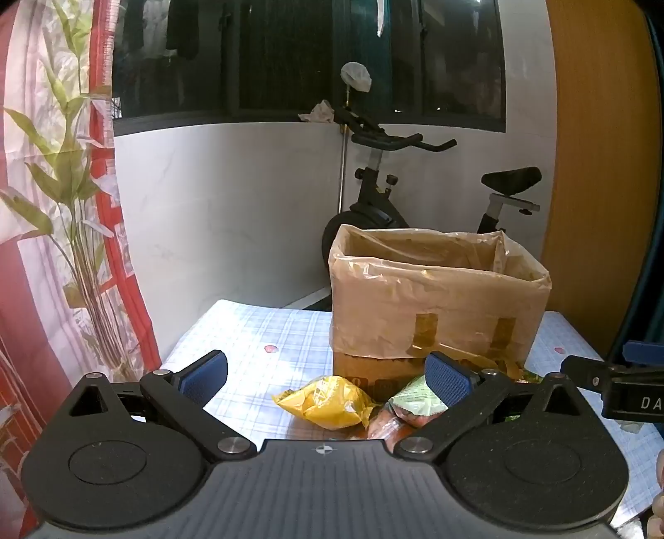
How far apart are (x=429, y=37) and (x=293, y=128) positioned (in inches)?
36.41

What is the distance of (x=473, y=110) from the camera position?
118.5cm

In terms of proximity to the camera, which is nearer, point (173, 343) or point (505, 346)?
point (505, 346)

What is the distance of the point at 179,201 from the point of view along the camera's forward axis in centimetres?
109.6

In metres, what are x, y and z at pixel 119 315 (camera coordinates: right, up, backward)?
(-0.512, -0.089, -0.637)

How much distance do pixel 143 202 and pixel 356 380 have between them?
1008mm

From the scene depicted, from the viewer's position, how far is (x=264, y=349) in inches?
22.85

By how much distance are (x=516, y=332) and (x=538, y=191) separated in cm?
104.3

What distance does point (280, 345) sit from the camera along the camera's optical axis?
59.1 cm

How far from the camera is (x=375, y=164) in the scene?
130.5 cm

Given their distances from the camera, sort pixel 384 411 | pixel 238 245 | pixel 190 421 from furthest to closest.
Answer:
1. pixel 238 245
2. pixel 384 411
3. pixel 190 421

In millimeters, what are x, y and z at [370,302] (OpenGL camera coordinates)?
(53, -28, -371)

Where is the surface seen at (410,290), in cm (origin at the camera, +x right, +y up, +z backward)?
(9.9, -1.3, -35.5)

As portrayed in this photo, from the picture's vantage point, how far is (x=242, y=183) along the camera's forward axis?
1.30 meters

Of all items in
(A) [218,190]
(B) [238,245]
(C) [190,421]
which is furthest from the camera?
(B) [238,245]

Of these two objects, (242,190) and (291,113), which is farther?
(291,113)

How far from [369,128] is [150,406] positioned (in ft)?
4.74

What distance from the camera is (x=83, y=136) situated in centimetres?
45.9

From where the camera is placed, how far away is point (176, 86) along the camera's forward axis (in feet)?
3.41

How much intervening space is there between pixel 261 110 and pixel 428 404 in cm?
150.3

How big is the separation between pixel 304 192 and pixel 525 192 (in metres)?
1.08

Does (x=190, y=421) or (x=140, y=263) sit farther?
(x=140, y=263)

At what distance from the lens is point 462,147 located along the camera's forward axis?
1.24 meters
